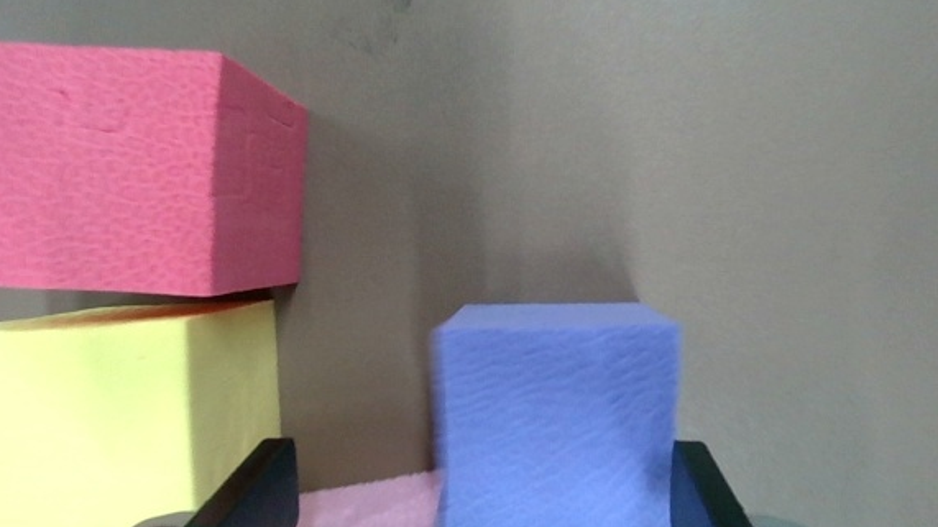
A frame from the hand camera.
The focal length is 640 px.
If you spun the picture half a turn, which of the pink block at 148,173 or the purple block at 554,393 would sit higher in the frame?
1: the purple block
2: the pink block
1
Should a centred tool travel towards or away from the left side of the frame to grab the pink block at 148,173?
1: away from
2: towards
2
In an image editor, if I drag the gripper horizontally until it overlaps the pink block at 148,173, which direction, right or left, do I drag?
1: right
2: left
2
